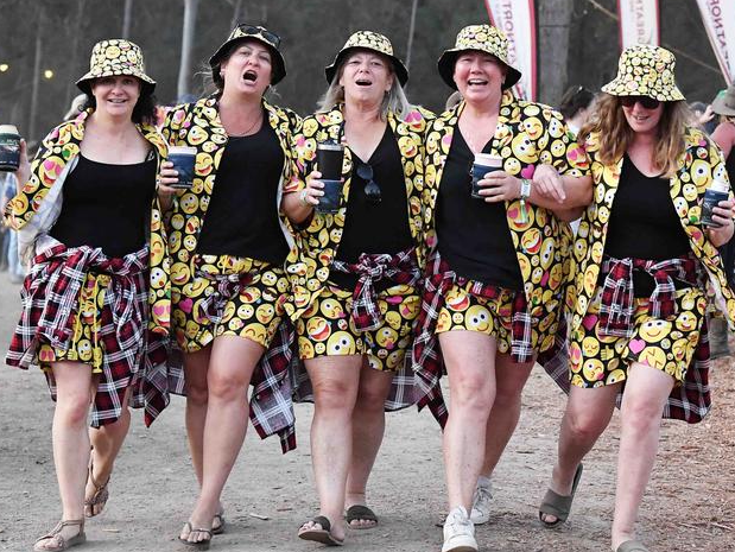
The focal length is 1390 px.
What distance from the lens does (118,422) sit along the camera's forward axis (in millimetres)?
6340

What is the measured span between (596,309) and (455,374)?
0.66 meters

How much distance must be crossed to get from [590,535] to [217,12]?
50.3 m

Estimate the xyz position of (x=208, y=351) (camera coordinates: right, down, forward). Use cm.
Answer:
(-70, 33, 612)

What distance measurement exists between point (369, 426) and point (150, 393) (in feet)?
3.34

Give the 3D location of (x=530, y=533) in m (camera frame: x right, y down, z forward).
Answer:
(0.73, 1.16, 6.22)

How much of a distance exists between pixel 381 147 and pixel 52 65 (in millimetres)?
52720

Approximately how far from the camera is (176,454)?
8.08 m

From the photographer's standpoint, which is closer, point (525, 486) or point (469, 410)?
point (469, 410)

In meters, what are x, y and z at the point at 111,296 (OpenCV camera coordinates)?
(-1.10, 0.09, 5.95)

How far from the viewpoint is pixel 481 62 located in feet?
19.9

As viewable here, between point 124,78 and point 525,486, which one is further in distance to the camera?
point 525,486

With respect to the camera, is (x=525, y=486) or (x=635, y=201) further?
(x=525, y=486)

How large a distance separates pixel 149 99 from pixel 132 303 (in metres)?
0.96

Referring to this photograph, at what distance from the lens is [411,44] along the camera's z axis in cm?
4692

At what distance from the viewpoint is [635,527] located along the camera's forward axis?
20.2ft

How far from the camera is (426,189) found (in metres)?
6.09

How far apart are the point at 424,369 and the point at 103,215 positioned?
155cm

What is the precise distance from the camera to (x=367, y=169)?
6005 millimetres

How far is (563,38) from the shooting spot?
1808 centimetres

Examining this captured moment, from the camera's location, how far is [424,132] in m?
6.22
